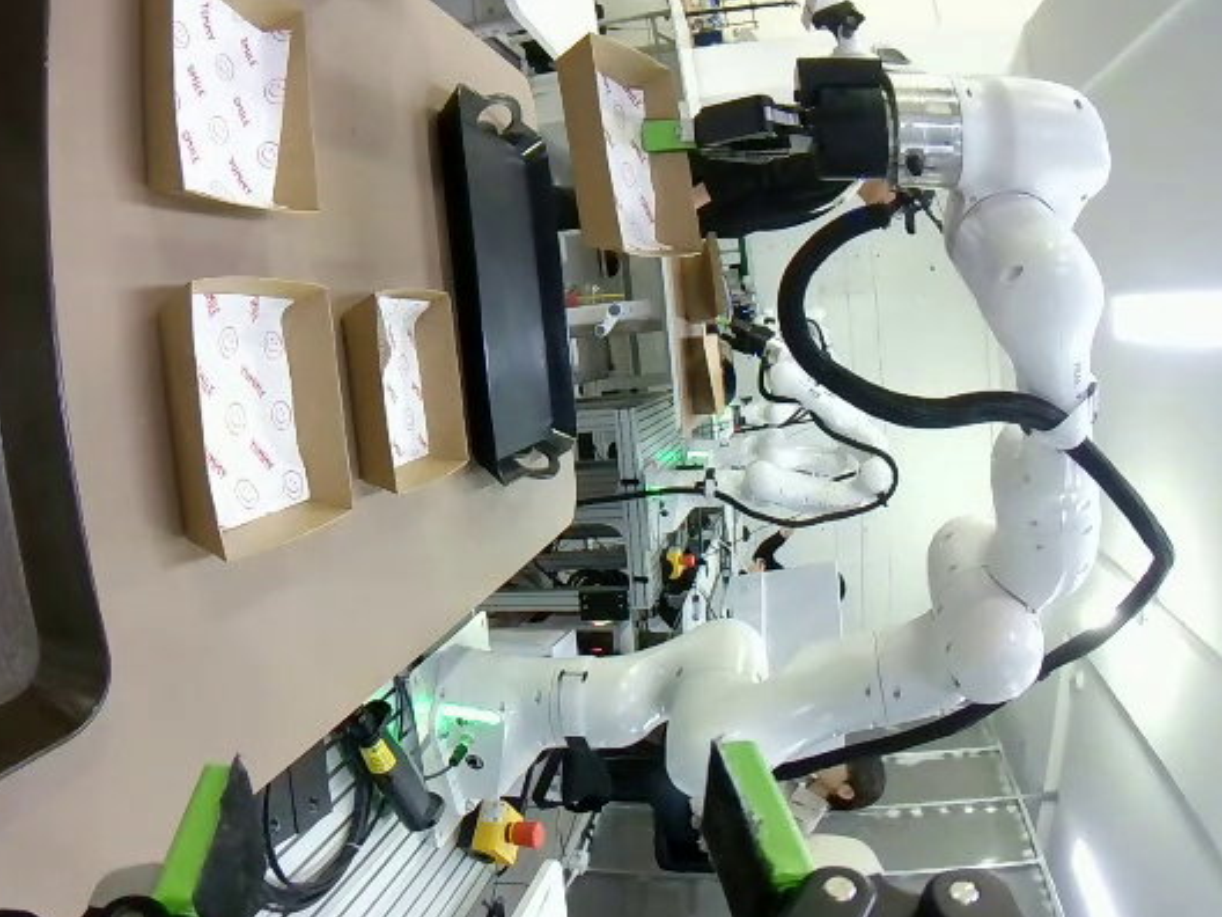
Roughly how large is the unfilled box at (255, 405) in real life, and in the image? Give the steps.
Actual size ≈ 15.4 cm
Endpoints: (240, 279), (273, 546)
Apparent size = √((273 − 240)² + (546 − 279)²) = 269 px
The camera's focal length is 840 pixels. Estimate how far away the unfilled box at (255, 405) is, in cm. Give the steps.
Depth = focal length × actual size / apparent size = 840 × 15.4 / 269 = 48.1 cm
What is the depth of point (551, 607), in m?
2.83
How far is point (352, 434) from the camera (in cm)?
59.6
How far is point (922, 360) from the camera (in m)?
4.36
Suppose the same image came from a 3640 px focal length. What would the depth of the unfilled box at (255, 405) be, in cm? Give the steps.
Depth = focal length × actual size / apparent size = 3640 × 15.4 / 269 = 208.4 cm
